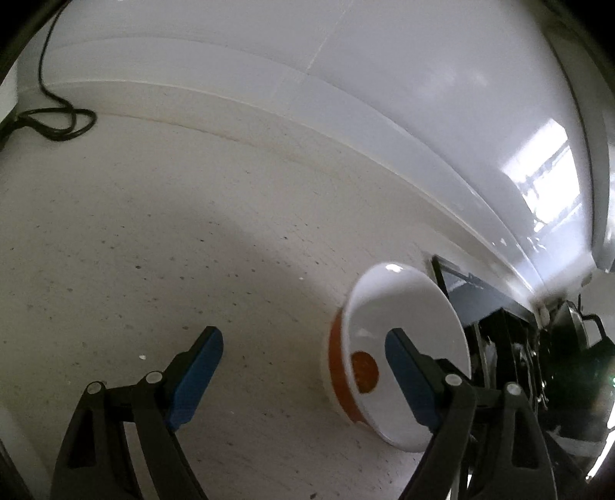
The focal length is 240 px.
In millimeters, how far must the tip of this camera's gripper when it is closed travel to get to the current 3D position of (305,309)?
29

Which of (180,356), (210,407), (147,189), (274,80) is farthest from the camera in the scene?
(274,80)

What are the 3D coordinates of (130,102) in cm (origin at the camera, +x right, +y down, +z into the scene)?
(-18.8, -17.3, 15.9)

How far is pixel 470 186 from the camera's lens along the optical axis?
27.1 cm

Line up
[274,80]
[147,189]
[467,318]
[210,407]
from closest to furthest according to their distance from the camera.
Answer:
[210,407] → [147,189] → [274,80] → [467,318]

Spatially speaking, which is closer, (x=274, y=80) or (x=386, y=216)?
(x=274, y=80)

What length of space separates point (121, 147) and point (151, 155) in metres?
0.038

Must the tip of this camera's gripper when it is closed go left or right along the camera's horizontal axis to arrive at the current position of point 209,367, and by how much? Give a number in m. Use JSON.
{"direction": "left", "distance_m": 0.041}

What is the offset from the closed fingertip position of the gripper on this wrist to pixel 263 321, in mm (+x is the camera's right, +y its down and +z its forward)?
(-25, 1, 10)

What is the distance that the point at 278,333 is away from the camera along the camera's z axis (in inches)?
5.58

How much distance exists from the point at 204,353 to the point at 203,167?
15.9cm

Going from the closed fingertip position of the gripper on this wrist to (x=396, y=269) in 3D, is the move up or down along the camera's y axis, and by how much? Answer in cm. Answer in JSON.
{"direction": "up", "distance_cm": 3.1}

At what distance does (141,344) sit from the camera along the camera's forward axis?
9.9cm

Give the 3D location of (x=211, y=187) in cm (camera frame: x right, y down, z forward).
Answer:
(-7.5, -6.1, 17.5)

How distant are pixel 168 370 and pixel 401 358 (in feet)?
0.304

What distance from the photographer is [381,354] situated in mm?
159

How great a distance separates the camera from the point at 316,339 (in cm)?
15.1

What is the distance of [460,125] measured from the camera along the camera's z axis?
200 mm

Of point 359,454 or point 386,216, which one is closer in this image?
point 359,454

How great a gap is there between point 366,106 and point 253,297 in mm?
212

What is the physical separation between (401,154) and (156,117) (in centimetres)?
28.2

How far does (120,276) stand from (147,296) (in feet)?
0.072

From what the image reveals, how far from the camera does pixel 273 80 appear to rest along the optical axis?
0.178 m

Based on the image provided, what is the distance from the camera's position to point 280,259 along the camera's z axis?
17.1cm

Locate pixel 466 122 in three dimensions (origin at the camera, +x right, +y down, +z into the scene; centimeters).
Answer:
(19.1, -16.6, 19.4)

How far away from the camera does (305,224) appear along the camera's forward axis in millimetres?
201

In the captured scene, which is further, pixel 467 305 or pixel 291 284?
pixel 467 305
